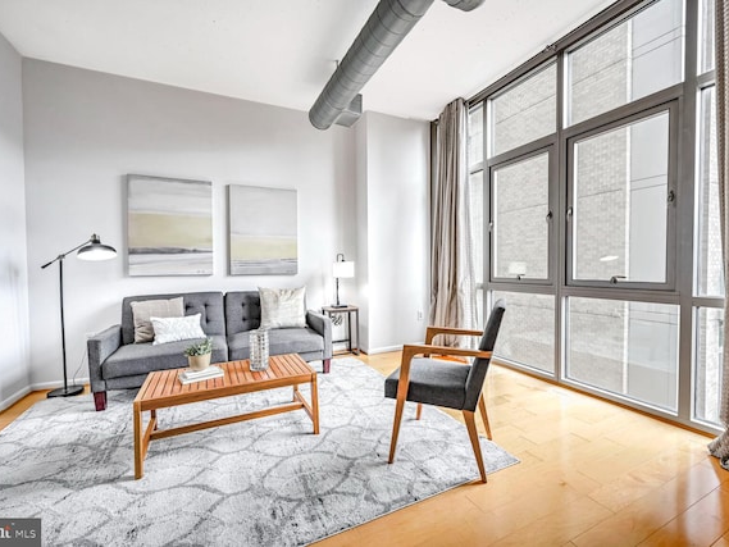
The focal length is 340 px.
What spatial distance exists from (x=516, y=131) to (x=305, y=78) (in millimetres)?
2237

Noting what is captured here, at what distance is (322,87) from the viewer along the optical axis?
141 inches

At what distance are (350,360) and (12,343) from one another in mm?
2987

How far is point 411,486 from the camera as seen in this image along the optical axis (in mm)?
1667

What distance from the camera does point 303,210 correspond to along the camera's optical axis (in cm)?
408

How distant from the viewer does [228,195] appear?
3724 millimetres

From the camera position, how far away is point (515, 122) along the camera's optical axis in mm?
3540

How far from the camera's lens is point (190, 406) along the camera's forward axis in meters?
2.66

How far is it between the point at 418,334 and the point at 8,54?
4.82m

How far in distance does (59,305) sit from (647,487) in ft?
14.9

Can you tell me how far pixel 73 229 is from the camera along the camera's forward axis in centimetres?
317

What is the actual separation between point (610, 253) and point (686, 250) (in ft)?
1.71

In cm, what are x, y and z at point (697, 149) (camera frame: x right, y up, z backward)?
(213, 79, -216)

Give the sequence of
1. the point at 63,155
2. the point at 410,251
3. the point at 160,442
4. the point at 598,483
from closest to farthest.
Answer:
the point at 598,483 → the point at 160,442 → the point at 63,155 → the point at 410,251

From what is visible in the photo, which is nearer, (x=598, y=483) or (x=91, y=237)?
(x=598, y=483)

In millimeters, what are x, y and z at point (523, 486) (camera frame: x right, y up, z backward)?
(791, -1058, -1683)

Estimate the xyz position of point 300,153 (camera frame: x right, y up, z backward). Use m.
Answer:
(-0.78, 1.46, -4.08)

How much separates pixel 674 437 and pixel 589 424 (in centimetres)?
44

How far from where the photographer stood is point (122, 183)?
334 centimetres

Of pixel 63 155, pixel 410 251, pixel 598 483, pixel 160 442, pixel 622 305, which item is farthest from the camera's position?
pixel 410 251

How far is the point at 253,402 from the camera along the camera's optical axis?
107 inches

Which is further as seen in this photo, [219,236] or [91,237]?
[219,236]

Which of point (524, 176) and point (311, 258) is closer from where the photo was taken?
point (524, 176)
